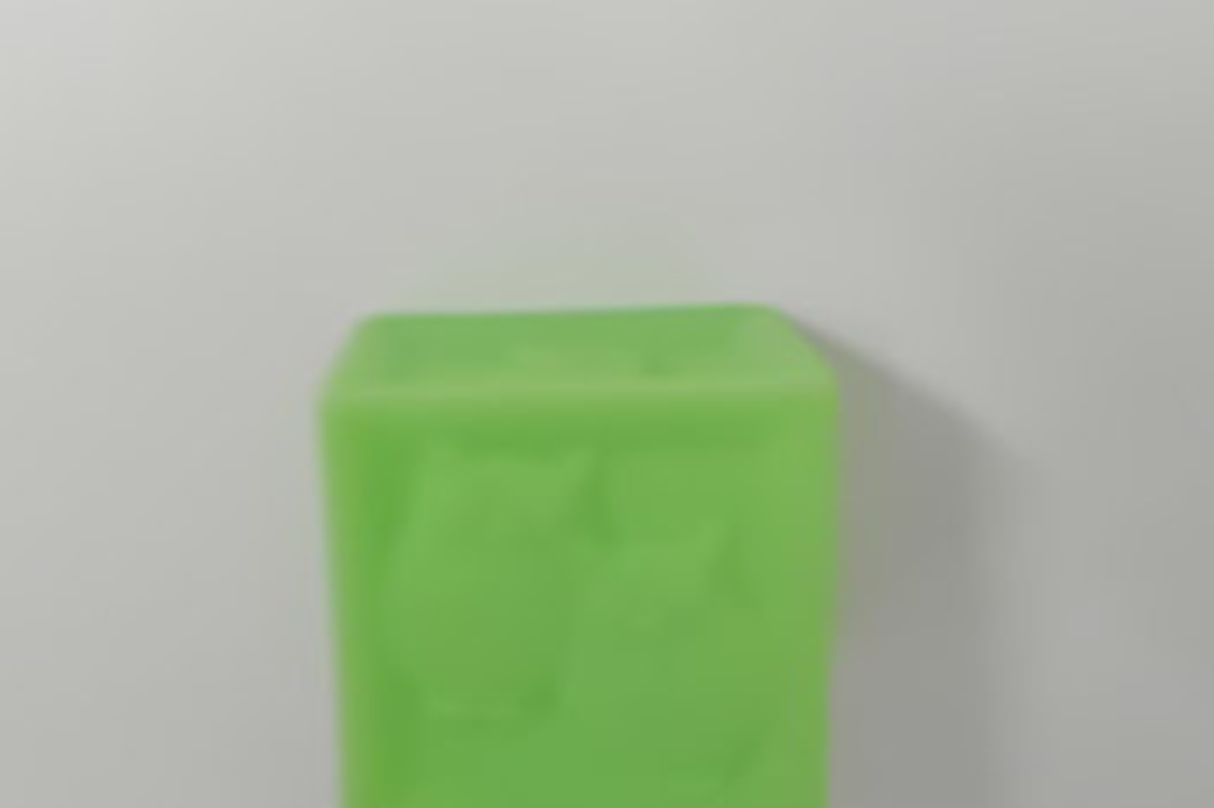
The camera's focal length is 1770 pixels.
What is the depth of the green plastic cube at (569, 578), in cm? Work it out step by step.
True size ≈ 5.3 cm
Endpoints: (332, 582), (832, 575)
Size in pixels = √((832 - 332)² + (582 - 575)²) = 500 px
Depth = focal length · true size / size in pixels = 1770 · 5.3 / 500 = 18.8 cm
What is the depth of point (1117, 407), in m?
0.237
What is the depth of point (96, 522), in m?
0.241
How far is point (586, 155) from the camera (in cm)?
22.8
